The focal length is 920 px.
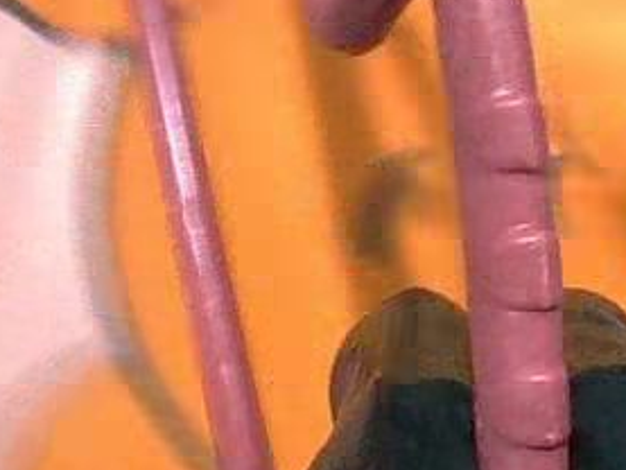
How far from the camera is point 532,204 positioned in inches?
2.59

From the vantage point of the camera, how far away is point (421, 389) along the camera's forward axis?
68 millimetres

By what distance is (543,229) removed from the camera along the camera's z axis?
0.07 meters

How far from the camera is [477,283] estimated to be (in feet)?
0.22

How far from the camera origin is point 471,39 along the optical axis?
67 millimetres

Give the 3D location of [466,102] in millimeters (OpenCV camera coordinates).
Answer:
(11, -10, 67)

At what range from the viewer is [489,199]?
0.07m

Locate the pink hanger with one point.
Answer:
[487,186]

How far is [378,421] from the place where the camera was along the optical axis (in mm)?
66

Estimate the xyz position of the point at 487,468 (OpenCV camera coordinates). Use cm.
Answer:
(1.2, 1.7, 6.4)

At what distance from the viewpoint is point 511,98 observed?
6.6 centimetres
